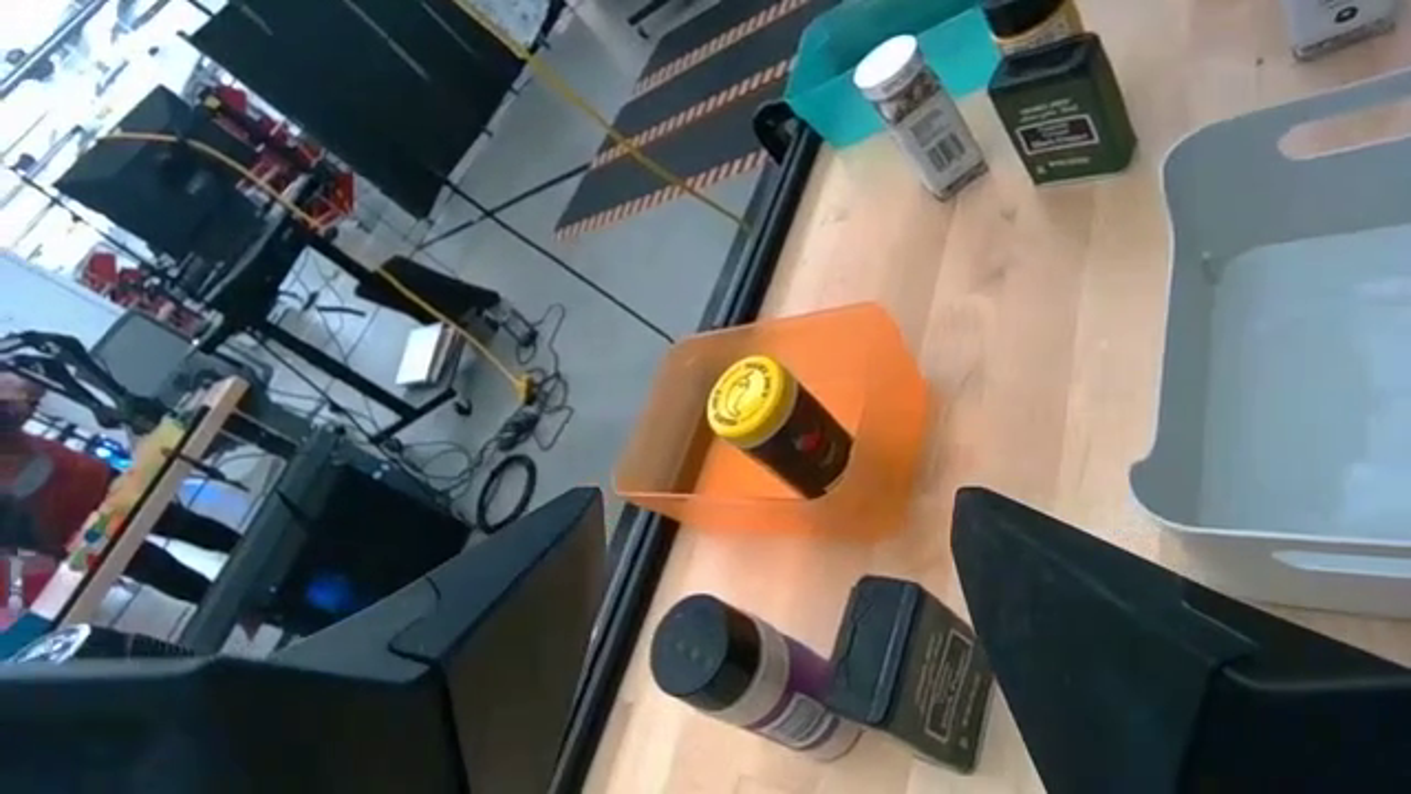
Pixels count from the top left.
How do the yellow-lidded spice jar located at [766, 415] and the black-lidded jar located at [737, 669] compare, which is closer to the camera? the black-lidded jar
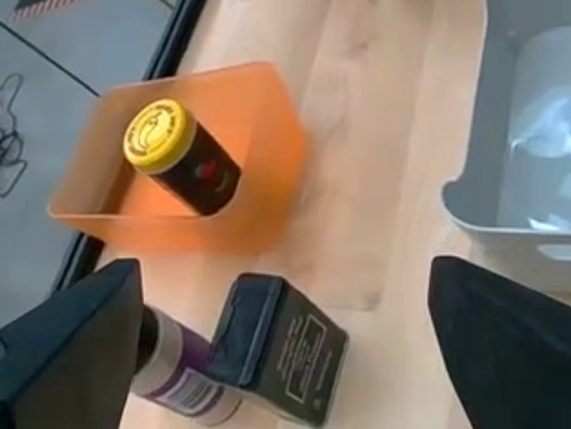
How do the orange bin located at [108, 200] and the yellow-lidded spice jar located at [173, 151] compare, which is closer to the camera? the yellow-lidded spice jar
